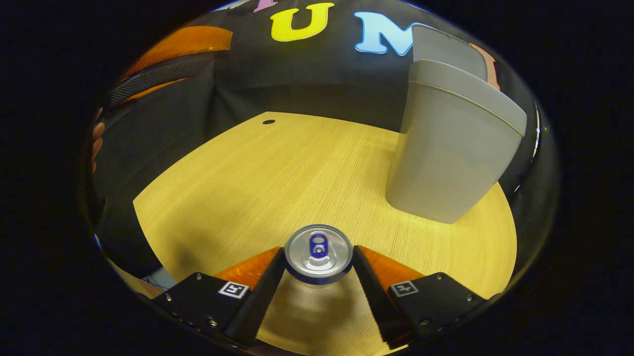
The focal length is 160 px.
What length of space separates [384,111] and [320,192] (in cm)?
45.9

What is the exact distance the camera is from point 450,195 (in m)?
0.197

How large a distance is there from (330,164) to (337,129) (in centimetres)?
23.6

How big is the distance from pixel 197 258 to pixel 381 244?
322 millimetres

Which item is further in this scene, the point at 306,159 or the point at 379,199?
the point at 306,159

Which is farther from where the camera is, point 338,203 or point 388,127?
point 388,127

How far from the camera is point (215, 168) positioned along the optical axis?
368mm

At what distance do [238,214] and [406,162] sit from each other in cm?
31.1

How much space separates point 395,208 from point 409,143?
0.498ft

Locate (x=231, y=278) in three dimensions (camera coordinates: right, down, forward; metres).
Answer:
(-0.060, 0.075, 0.076)

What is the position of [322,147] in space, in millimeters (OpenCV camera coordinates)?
(12, -116, 445)

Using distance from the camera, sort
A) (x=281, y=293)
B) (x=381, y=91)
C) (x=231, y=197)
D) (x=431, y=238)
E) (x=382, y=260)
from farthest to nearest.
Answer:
(x=381, y=91), (x=231, y=197), (x=431, y=238), (x=281, y=293), (x=382, y=260)

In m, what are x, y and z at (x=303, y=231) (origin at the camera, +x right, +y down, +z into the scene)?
(-0.014, 0.052, 0.139)

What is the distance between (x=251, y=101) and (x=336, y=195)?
70.8 cm

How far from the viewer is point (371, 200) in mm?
300

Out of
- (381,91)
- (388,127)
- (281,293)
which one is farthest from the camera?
(388,127)

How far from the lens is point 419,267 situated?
0.595ft

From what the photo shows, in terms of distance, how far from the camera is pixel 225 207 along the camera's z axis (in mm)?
275

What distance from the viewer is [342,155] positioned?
416 millimetres

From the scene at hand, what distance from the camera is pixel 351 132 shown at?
20.65 inches

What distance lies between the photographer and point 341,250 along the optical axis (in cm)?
12.7

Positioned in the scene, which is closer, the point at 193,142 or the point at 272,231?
the point at 272,231

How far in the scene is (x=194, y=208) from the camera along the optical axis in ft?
0.879
